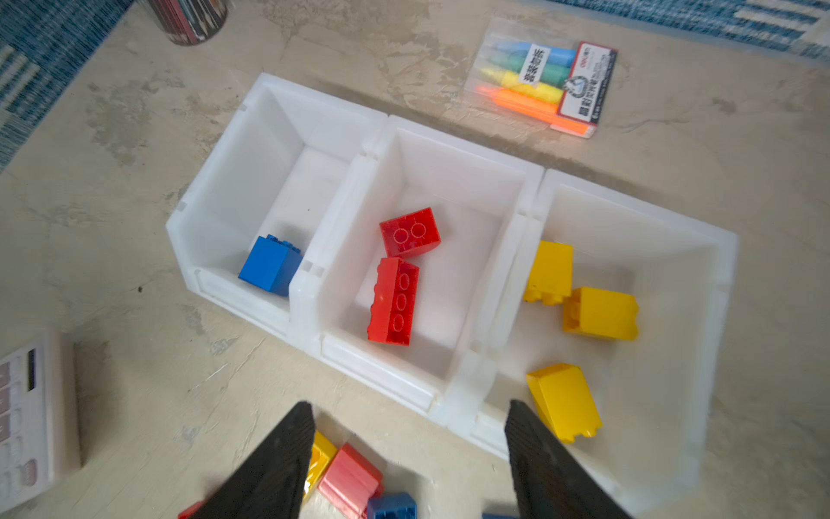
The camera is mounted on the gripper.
[request] To get my fingers lined up with the stray blue brick at (272, 264), which way and how far do I move sideways? Use a full sentence.
[reply] The lateral shift required before the jaws line up with the stray blue brick at (272, 264) is 116 millimeters to the left.
[request] Is the yellow lego at (598, 312) less than 400 millimeters from where the fingers end? True or false?
[reply] true
[request] lateral offset of the red lego at (396, 287) from the gripper fingers? Use a full sentence.
[reply] Relative to the jaws, the side-to-side position of the red lego at (396, 287) is 9 millimeters to the left.
[request] The gripper should point straight at the highlighter pack. How far must it move in each in-plane direction? Use a full sentence.
[reply] To point right at the highlighter pack, I need to shift 136 millimeters to the right and 108 millimeters up.
[request] In the approach direction, what's the distance between the fingertips and the red lego at (396, 287)? Use a full sentence.
[reply] The forward distance from the fingertips along the gripper's pointing direction to the red lego at (396, 287) is 142 millimeters.
